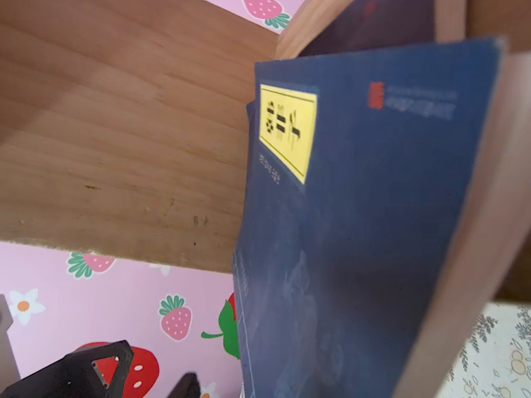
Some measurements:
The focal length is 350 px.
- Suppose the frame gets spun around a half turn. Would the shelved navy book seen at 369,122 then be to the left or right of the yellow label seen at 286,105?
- Left
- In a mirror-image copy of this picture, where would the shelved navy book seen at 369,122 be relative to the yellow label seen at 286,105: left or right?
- Left
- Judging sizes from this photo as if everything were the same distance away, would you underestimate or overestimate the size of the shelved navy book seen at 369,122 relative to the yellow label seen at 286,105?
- Overestimate
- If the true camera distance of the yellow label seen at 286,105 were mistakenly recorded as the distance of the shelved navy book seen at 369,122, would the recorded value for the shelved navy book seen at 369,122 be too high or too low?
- Too high
